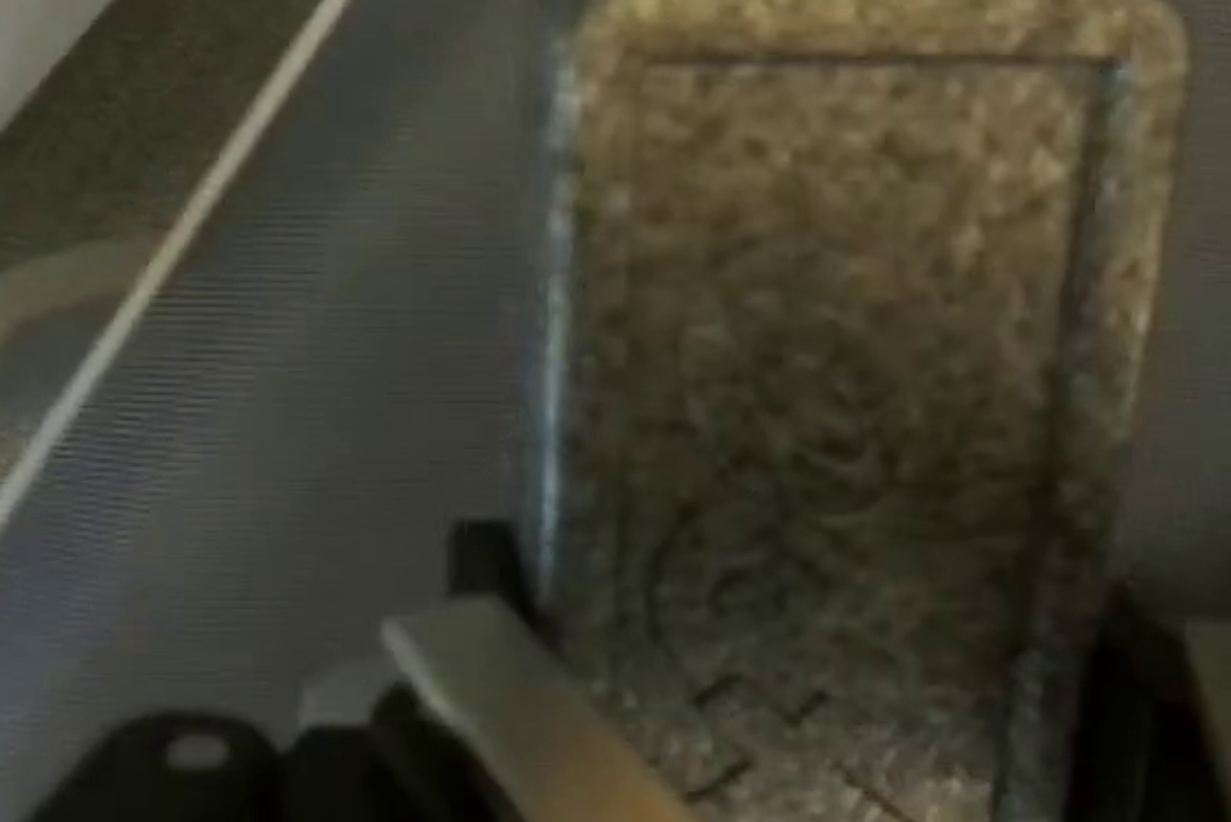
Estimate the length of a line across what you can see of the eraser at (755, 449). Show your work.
Real span ~ 4.8 cm
Opposite edges: (541, 431), (1111, 480)
Apparent span = sqrt((1111 - 541)**2 + (480 - 431)**2) = 572 px
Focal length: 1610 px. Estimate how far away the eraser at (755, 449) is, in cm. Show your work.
Depth = focal length * real span / apparent span = 1610 * 4.8 / 572 = 13.5 cm
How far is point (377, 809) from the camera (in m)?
0.116
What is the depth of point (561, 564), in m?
0.135
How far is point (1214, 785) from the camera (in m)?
0.119
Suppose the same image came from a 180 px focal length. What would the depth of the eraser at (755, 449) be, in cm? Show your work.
Depth = focal length * real span / apparent span = 180 * 4.8 / 572 = 1.5 cm
